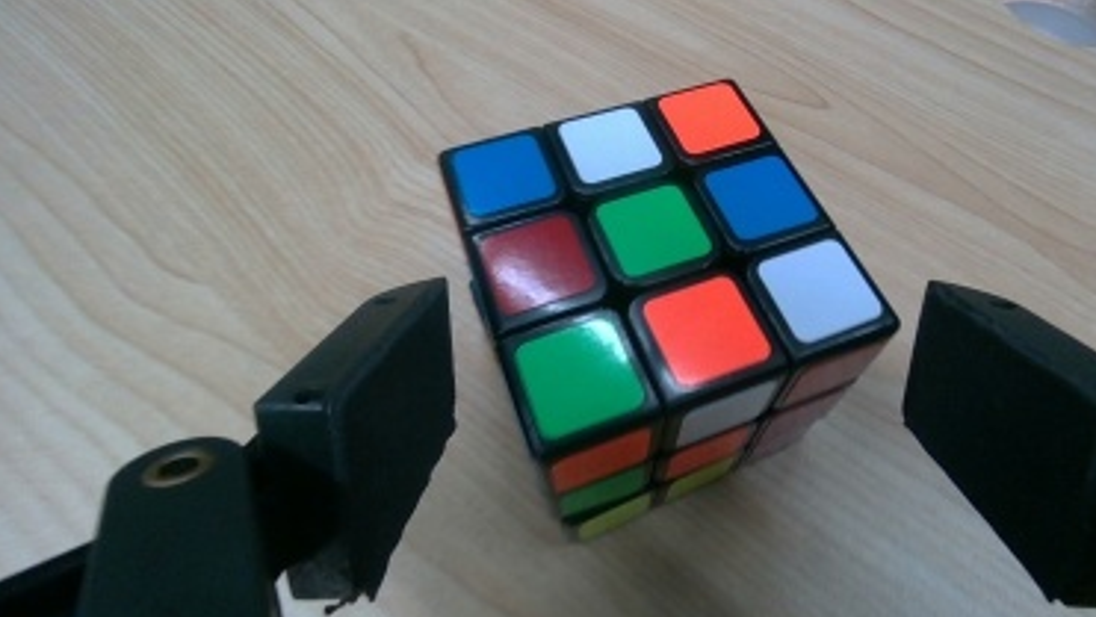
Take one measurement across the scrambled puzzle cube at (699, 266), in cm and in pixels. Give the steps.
Actual span ≈ 4.9 cm
Edge pixels: (501, 352), (827, 212)
Span in pixels = √((827 − 501)² + (352 − 212)²) = 355 px
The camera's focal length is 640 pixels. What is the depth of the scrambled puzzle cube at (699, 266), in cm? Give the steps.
Distance = focal length × actual span / span in pixels = 640 × 4.9 / 355 = 8.8 cm
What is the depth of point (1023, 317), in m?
0.083
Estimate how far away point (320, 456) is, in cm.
6.5
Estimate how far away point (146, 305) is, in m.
0.154
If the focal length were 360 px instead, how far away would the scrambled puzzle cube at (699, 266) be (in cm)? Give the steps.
Distance = focal length × actual span / span in pixels = 360 × 4.9 / 355 = 5.0 cm
